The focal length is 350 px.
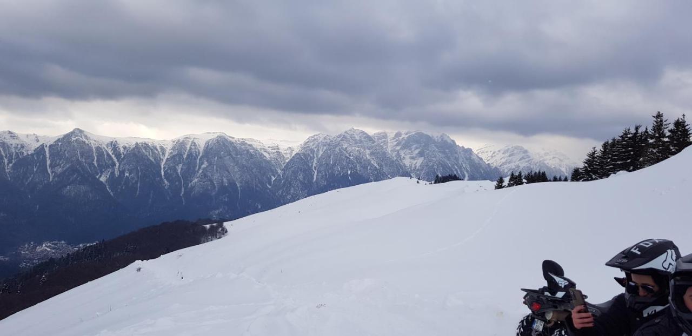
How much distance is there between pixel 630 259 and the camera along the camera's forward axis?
4137 mm

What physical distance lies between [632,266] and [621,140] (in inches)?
2118

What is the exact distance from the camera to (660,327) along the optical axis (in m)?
3.32

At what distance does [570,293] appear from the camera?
14.4 ft

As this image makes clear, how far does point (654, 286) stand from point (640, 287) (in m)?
0.16

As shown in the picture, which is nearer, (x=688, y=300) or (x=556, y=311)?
(x=688, y=300)

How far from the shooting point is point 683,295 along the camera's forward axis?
3244 mm

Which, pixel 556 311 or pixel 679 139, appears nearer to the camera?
pixel 556 311

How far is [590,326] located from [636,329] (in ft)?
1.90

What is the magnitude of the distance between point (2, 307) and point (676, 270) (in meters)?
112

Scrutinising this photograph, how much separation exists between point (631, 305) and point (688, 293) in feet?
3.71

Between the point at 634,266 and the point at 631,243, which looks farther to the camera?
the point at 631,243

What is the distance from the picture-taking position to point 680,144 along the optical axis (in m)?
40.1

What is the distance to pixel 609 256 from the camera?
1288 cm

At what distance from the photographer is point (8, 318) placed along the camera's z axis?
30375 millimetres

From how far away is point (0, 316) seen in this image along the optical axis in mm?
68375

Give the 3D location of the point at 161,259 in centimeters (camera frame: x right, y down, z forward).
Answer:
(-1918, 949, 3650)

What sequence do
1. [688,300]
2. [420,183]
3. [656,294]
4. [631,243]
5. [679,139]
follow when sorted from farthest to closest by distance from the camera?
[420,183] → [679,139] → [631,243] → [656,294] → [688,300]

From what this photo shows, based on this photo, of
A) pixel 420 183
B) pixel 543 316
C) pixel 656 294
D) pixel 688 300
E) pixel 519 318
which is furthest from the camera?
pixel 420 183

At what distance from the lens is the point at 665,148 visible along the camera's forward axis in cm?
4103

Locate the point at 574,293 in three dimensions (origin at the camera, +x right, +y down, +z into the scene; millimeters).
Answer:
(2804, 1539, 4289)

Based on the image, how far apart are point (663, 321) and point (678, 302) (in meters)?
0.24

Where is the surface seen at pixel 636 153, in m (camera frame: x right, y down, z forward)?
(37.03, -1.90, 44.72)
